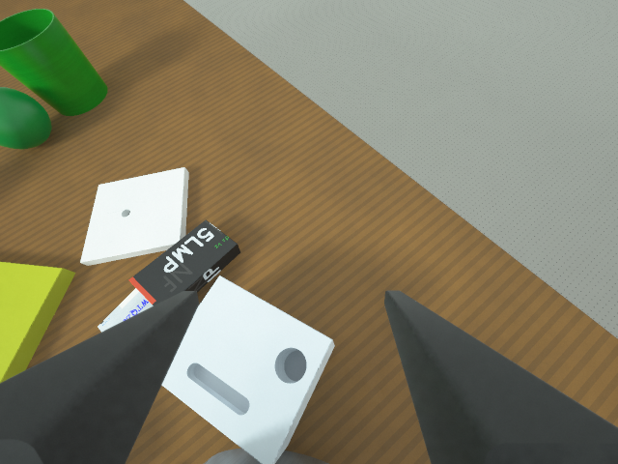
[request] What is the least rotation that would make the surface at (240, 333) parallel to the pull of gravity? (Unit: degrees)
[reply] 90
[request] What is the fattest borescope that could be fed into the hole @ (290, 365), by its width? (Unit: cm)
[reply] 1.8
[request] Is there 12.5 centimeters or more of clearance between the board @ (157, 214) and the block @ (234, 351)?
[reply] no
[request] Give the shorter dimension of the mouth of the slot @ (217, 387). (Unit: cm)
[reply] 0.9
